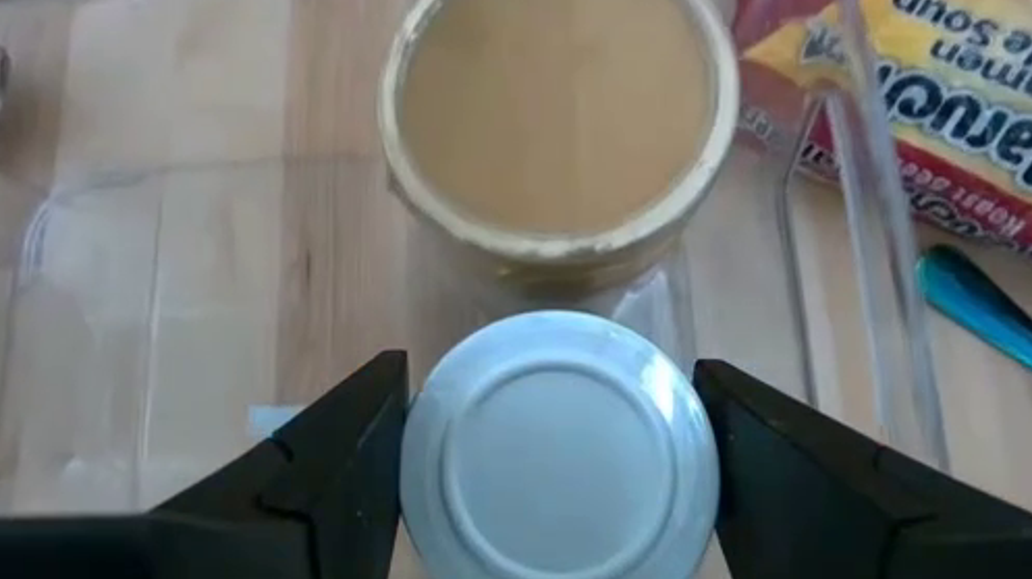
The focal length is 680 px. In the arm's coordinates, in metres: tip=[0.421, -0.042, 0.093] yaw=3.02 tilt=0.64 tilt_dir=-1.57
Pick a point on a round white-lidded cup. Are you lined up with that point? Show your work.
Round white-lidded cup: at (561, 472)
Going straight down, the gripper lands at: (555, 385)
Gap right in the image ≈ 0.001 m
Gap up in the image ≈ -0.014 m
Image right, in the arm's axes = (cos(yaw), sin(yaw)) = (cos(3.02), sin(3.02)) = (-0.993, 0.121)
Image up, in the arm's axes = (-sin(yaw), cos(yaw)) = (-0.121, -0.993)
Move = gap right × image right + gap up × image up = 0.001 × (-0.993, 0.121) + (-0.014) × (-0.121, -0.993) = (0.001, 0.014) m
Target = tip + move = (0.421, -0.042) + (0.001, 0.014) = (0.422, -0.028) m
Distance to move = √(0.001² + 0.014²) = 0.014 m
Lined up (within 0.02 m)? 0.014 < 0.02, so yes
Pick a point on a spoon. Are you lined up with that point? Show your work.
Spoon: at (962, 291)
Going straight down, the gripper lands at: (555, 385)
Gap right in the image ≈ 0.124 m
Gap up in the image ≈ 0.037 m
Image right, in the arm's axes = (cos(yaw), sin(yaw)) = (cos(3.02), sin(3.02)) = (-0.993, 0.121)
Image up, in the arm's axes = (-sin(yaw), cos(yaw)) = (-0.121, -0.993)
Move = gap right × image right + gap up × image up = 0.124 × (-0.993, 0.121) + 0.037 × (-0.121, -0.993) = (-0.128, -0.022) m
Target = tip + move = (0.421, -0.042) + (-0.128, -0.022) = (0.293, -0.064) m
Distance to move = √((-0.128)² + (-0.022)²) = 0.130 m
Lined up (within 0.02 m)? 0.130 ≥ 0.02, so no
